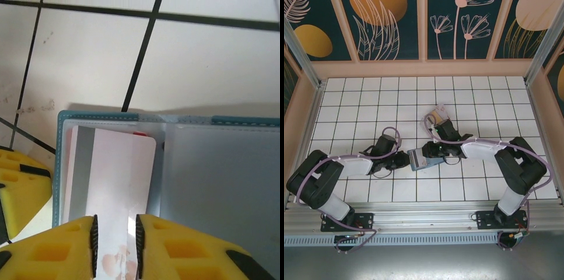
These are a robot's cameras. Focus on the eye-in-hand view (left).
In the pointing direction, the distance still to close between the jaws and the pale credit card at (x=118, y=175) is 4 cm.
